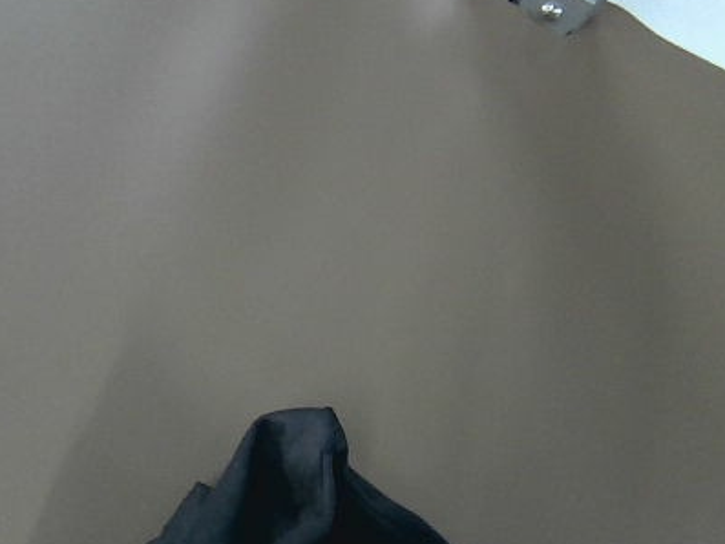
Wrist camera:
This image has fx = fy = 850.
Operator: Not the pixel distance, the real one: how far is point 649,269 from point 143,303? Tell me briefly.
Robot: ~19.9 cm
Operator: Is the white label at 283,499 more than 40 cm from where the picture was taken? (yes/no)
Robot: I don't see a white label.
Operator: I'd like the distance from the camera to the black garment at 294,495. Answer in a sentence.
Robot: It's 21.5 cm away.
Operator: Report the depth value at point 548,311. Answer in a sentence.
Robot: It's 31.4 cm away.
